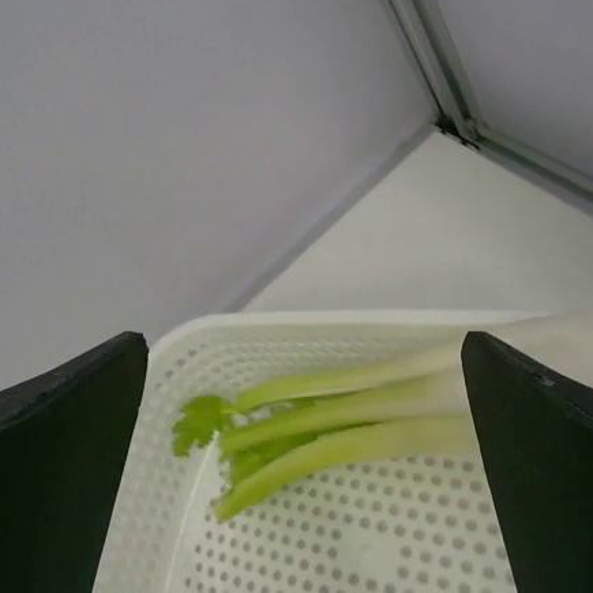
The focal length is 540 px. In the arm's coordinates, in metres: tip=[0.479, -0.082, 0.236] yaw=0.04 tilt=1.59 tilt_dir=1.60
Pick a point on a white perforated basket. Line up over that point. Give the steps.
White perforated basket: pixel (404, 525)
Going straight down, the gripper lands at: (516, 526)
Offset right in the image ≈ -0.064 m
Offset up in the image ≈ 0.010 m
Image right, in the arm's axes = (cos(yaw), sin(yaw)) = (cos(0.04), sin(0.04)) = (0.999, 0.040)
Image up, in the arm's axes = (-sin(yaw), cos(yaw)) = (-0.040, 0.999)
Move = offset right * image right + offset up * image up = -0.064 * (0.999, 0.040) + 0.010 * (-0.040, 0.999) = (-0.064, 0.007) m
Target = tip + move = (0.479, -0.082) + (-0.064, 0.007) = (0.415, -0.075) m
Length of the move = sqrt((-0.064)^2 + 0.007^2) = 0.064 m
Lined up already (within 0.02 m)? 0.064 >= 0.02, so no
